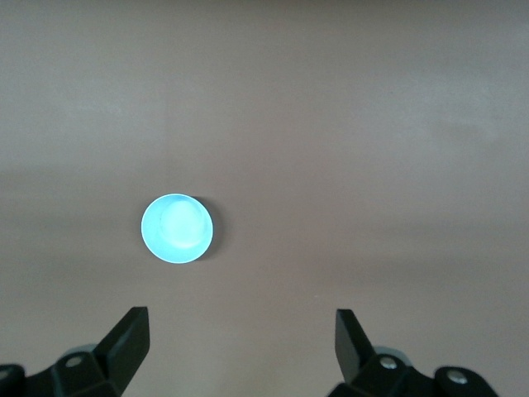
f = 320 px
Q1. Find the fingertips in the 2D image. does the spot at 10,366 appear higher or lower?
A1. lower

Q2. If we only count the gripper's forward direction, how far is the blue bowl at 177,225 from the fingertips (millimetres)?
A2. approximately 411 mm

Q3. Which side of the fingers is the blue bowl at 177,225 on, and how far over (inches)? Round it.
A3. left 6 in

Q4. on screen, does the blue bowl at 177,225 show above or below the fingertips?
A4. above

